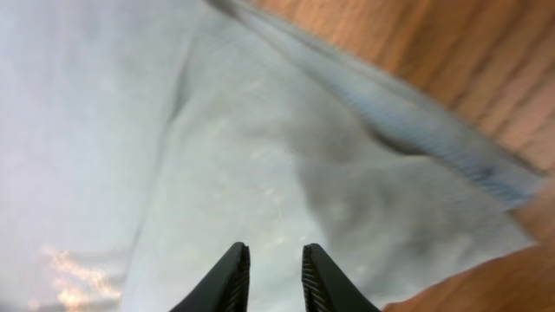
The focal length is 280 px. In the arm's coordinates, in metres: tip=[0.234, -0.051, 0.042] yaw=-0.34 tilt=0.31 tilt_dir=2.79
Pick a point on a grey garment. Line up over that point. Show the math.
Grey garment: at (203, 134)
Where the gripper would land: (306, 185)
Gap right in the picture ~ -0.057 m
Gap up in the picture ~ 0.019 m
Picture right, in the arm's axes = (cos(yaw), sin(yaw)) = (cos(-0.34), sin(-0.34)) = (0.943, -0.333)
Picture up, in the arm's axes = (-sin(yaw), cos(yaw)) = (0.333, 0.943)
Move = gap right * picture right + gap up * picture up = -0.057 * (0.943, -0.333) + 0.019 * (0.333, 0.943) = (-0.047, 0.037) m
Target = tip + move = (0.234, -0.051) + (-0.047, 0.037) = (0.187, -0.014) m
Distance to move = sqrt((-0.047)**2 + 0.037**2) = 0.060 m
Lined up to begin with (within 0.02 m)? 0.060 >= 0.02, so no
